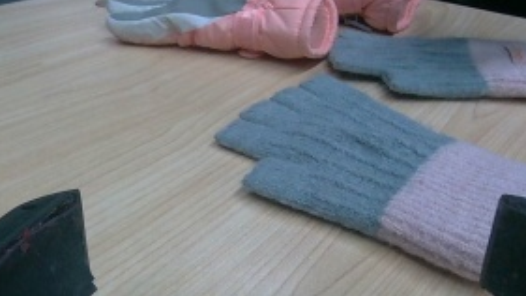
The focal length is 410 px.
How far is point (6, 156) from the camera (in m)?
0.222
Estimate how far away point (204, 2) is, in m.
0.325
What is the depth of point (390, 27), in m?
0.359
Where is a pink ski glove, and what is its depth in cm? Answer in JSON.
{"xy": [276, 19], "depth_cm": 29.4}
